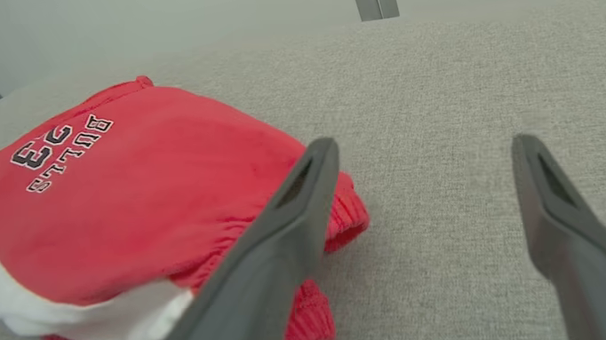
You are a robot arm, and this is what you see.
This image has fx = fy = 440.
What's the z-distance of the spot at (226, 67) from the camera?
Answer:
436 mm
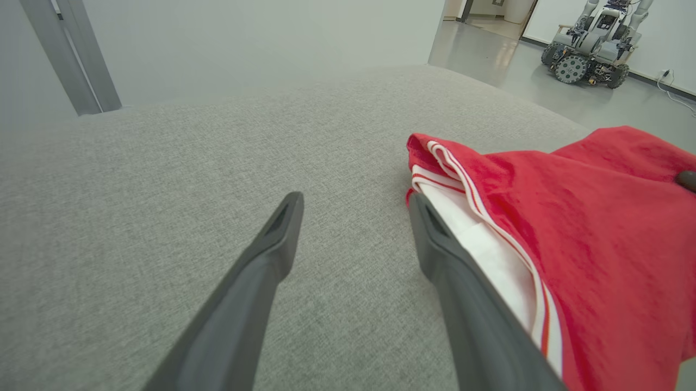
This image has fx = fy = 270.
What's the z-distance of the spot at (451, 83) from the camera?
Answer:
458 mm
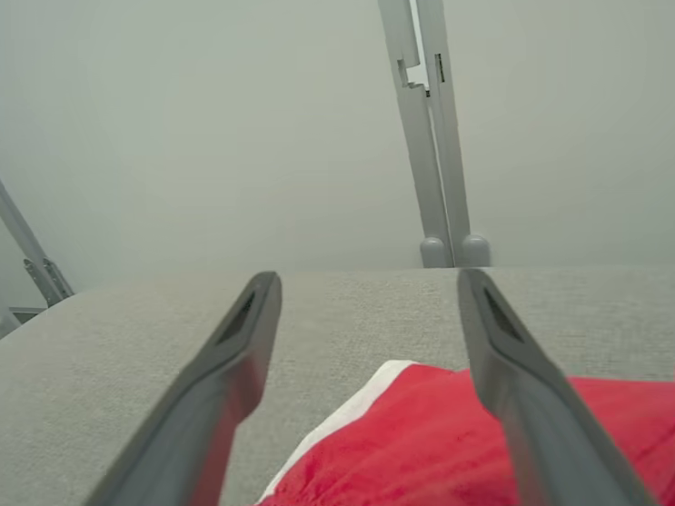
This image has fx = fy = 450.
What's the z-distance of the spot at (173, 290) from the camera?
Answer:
490 mm
